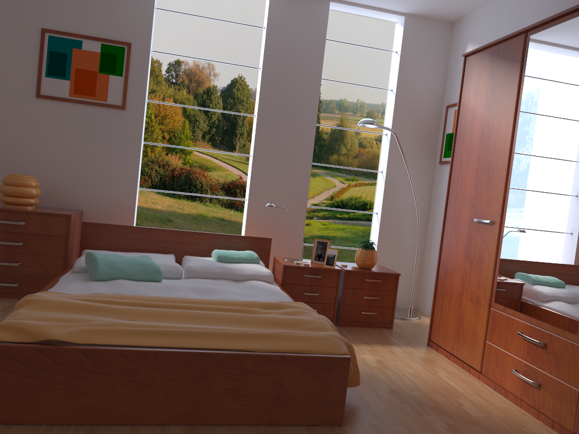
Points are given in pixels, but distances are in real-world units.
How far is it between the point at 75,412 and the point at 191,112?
465 cm

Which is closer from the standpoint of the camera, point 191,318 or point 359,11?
point 191,318

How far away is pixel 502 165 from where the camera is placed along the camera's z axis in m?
2.85

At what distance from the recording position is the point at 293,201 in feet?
14.0

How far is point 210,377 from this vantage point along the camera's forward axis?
1972 mm

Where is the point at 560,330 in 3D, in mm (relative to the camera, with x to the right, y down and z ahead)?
(1253, 526, 2317)

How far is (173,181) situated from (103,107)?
222 centimetres

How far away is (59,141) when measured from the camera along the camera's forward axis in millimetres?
3837

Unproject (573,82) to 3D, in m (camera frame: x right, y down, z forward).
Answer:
(1.35, -0.64, 2.38)

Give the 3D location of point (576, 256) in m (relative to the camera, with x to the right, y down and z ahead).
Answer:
(1.29, 0.18, 2.26)

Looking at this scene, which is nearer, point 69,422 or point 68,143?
point 69,422

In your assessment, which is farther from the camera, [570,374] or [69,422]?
[570,374]

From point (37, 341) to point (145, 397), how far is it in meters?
0.45

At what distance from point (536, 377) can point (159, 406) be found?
1782 mm

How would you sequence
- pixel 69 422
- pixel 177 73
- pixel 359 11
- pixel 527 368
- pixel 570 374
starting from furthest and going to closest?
pixel 177 73 → pixel 359 11 → pixel 527 368 → pixel 570 374 → pixel 69 422

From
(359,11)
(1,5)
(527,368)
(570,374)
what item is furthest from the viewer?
(359,11)

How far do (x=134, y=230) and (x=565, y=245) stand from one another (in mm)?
2835

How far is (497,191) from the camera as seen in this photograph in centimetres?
287

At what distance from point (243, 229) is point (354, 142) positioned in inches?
99.9

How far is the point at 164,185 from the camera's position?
6035 mm

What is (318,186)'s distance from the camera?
631cm

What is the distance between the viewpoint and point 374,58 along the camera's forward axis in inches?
244

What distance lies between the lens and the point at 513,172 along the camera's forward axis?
9.01ft
